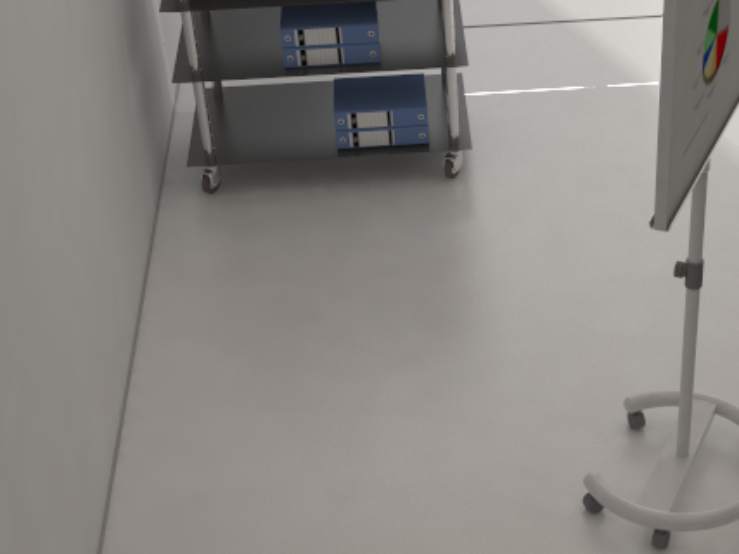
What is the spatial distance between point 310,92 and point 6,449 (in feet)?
9.02

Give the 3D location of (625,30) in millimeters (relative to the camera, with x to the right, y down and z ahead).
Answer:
(973, -936, 5823)

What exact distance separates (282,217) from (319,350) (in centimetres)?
78

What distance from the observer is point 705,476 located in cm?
412

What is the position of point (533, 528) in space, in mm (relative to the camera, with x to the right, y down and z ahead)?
(433, 666, 4012)

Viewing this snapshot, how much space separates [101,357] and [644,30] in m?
2.59

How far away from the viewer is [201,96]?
530 centimetres

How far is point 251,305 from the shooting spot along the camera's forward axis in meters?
4.94

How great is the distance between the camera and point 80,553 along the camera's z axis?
3.89 metres

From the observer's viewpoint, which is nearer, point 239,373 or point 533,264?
point 239,373

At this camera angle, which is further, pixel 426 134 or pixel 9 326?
pixel 426 134

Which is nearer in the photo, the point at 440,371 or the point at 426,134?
the point at 440,371

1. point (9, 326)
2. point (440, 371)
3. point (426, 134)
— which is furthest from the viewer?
point (426, 134)

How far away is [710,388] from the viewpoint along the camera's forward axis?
174 inches

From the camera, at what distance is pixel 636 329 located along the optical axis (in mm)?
4684

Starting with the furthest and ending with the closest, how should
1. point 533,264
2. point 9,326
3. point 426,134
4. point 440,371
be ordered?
point 426,134
point 533,264
point 440,371
point 9,326

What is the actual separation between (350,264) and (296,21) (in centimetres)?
83

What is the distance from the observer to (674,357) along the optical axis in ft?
14.9

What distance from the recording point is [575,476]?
13.6ft

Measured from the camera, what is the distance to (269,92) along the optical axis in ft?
19.1

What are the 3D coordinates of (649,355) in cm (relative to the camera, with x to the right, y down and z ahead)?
(84, 24, 457)

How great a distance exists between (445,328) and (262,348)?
1.85ft

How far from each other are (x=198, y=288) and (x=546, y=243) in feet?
3.76
